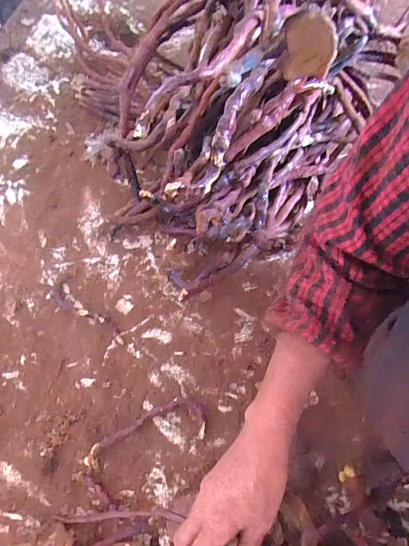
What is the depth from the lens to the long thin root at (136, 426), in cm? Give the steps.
Edge pixels: (90, 484), (200, 401)
Real size across the line of sight: about 17.9 cm
Apparent size = sqrt((200 - 90)^2 + (484 - 401)^2) = 138 px
Focal length: about 360 px
Distance from the camera = focal length * real size / apparent size = 360 * 17.9 / 138 = 46.7 cm
